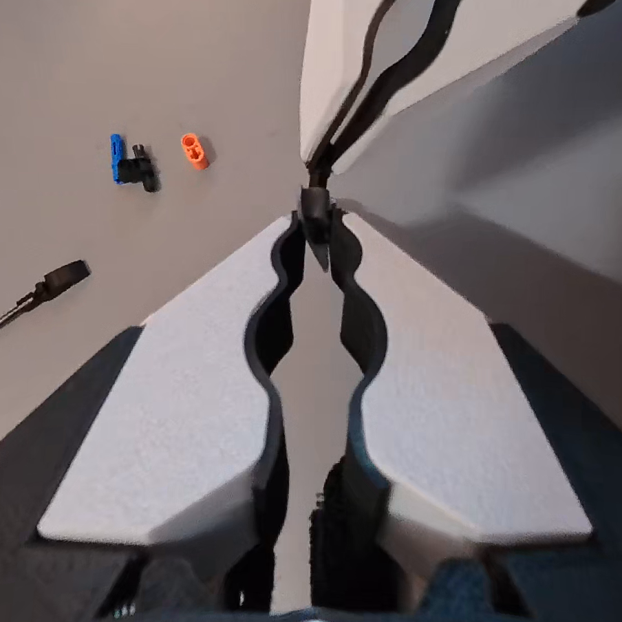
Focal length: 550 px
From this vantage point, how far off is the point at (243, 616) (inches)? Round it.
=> 2 inches
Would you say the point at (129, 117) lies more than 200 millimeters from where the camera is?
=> Yep
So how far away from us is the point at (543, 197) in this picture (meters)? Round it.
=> 0.23 meters
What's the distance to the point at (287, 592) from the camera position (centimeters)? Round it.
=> 21 centimeters
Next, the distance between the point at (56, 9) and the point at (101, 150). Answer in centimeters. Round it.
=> 9 centimeters
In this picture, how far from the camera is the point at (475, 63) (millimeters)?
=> 117 millimeters
